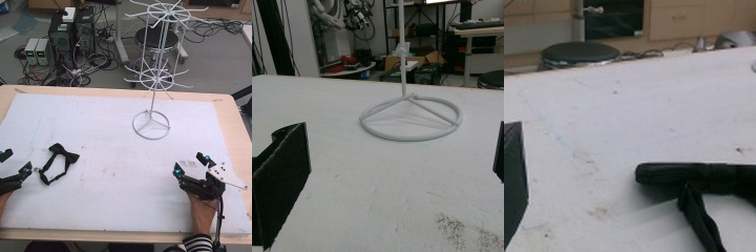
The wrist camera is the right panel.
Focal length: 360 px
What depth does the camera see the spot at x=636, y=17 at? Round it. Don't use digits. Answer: two hundred ninety-one centimetres
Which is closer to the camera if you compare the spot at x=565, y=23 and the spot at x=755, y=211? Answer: the spot at x=755, y=211
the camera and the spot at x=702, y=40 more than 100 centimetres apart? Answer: yes
